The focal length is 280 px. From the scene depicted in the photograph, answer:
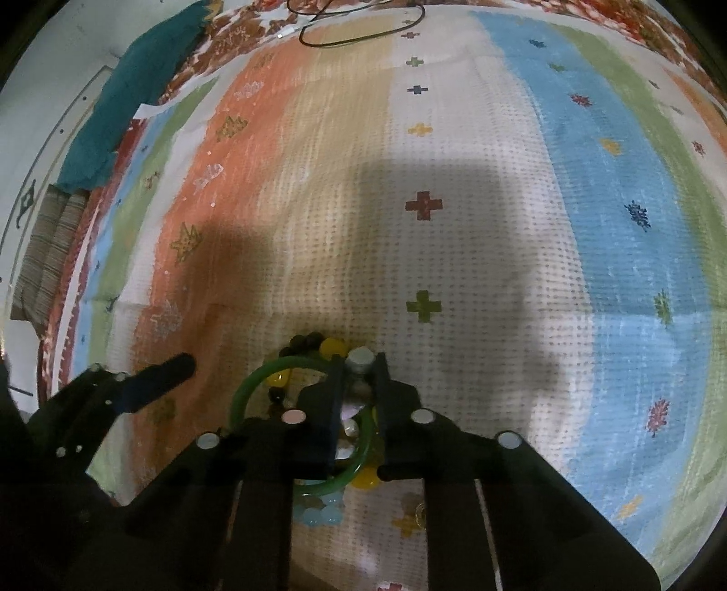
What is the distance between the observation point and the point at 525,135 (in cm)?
13.6

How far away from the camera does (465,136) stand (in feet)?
0.486

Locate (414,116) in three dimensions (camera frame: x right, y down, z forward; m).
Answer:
(0.036, -0.127, 0.164)

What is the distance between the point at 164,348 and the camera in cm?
17.5

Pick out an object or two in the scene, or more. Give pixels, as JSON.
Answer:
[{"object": "striped cushion", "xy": [50, 255]}, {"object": "green bangle", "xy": [255, 382]}, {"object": "pale bead strand", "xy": [359, 357]}]

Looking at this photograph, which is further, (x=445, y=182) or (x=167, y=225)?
(x=167, y=225)

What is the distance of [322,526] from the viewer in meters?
0.115

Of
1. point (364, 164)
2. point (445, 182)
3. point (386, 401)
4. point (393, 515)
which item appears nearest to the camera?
point (386, 401)

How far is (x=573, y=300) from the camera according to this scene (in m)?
0.107

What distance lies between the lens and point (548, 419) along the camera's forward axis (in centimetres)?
9.8

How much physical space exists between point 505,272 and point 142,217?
35.7cm

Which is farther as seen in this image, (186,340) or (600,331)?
(186,340)

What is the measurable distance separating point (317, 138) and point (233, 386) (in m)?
0.183

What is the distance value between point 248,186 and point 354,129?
0.091 metres

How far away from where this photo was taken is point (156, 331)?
182 millimetres

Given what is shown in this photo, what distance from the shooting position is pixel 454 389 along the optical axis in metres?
0.117

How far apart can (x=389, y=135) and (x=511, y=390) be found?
16.8cm

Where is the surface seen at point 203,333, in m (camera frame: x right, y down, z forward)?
(-0.110, 0.025, 0.170)
